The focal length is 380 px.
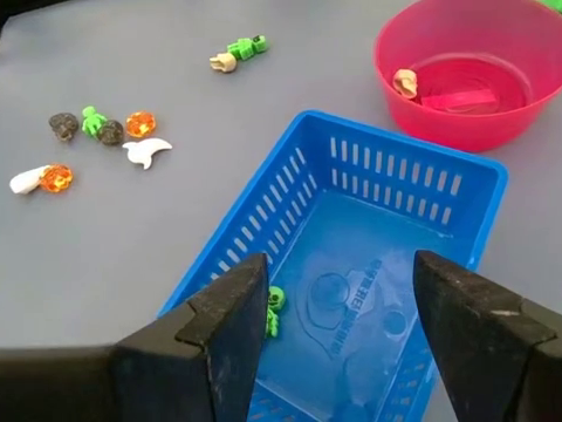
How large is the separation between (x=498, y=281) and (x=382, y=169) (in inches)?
3.43

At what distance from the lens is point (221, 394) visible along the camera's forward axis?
6.7 cm

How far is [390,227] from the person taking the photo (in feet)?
0.743

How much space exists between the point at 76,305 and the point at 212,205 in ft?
0.355

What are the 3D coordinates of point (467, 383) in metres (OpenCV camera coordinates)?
(0.039, 0.036, 0.076)

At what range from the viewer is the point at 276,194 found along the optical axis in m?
0.213

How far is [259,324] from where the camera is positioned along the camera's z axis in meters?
0.092

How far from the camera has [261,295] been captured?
0.303ft

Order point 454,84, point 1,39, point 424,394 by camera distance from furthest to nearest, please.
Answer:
1. point 1,39
2. point 454,84
3. point 424,394

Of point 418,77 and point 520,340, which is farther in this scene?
point 418,77

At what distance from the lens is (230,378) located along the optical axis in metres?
0.071

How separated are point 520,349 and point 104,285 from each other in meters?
0.251

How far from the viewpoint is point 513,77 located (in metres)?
0.259

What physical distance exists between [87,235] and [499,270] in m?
0.272

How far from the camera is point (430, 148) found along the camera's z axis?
18.3 centimetres

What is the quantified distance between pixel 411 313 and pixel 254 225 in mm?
96

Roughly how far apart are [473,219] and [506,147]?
8.7 centimetres

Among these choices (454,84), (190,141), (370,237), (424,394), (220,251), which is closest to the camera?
(424,394)

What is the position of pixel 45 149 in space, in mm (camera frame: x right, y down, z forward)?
(-206, -54, 343)

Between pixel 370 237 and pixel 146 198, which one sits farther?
pixel 146 198

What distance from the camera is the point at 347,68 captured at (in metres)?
0.311

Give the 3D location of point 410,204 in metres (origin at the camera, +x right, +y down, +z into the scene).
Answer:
(0.076, -0.004, 0.219)

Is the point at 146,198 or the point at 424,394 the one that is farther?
the point at 146,198
